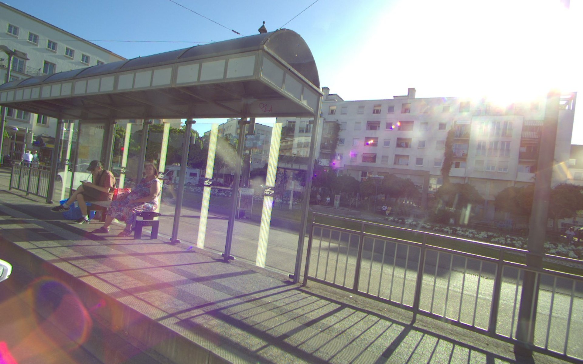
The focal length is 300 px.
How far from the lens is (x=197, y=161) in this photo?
46.3 m

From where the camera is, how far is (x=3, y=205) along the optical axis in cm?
659

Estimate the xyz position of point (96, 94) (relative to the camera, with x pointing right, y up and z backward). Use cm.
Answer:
(-297, 139, -453)

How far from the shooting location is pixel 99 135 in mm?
6923

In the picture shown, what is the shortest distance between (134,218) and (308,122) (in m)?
3.44

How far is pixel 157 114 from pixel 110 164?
193 centimetres

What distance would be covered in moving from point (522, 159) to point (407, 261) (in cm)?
4457

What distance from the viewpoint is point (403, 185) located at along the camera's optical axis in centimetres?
3719

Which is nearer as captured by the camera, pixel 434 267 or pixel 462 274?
pixel 462 274

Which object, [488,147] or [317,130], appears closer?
[317,130]

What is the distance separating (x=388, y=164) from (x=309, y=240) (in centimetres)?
4543

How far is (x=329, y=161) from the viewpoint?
5680cm

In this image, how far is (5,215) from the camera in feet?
18.1

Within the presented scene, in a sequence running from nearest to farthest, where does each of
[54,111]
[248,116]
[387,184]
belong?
[248,116] → [54,111] → [387,184]

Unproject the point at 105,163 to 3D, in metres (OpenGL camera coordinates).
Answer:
(-4.19, 0.57, -6.71)

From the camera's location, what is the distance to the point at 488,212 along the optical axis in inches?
1791

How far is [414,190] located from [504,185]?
13276 mm

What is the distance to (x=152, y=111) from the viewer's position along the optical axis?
239 inches

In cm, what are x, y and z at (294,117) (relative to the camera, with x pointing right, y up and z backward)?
(2, 100, -431)

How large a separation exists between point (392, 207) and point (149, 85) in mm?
31588

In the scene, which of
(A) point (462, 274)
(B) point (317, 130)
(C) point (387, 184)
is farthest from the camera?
(C) point (387, 184)

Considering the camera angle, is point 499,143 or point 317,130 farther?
point 499,143

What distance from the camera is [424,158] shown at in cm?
4856
